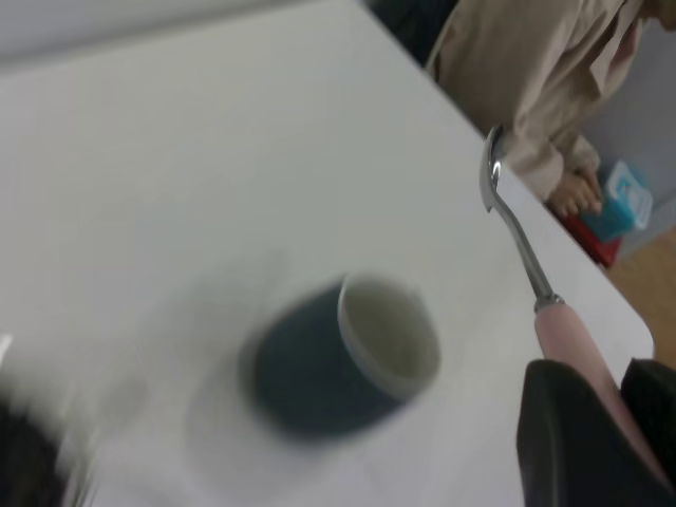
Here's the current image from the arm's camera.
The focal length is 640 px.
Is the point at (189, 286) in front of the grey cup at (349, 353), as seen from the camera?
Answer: No
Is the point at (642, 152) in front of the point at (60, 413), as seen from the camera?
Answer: No
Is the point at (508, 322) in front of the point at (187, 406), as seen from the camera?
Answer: No
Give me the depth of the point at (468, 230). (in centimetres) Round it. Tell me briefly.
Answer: The range from the camera to the point at (468, 230) is 67cm.
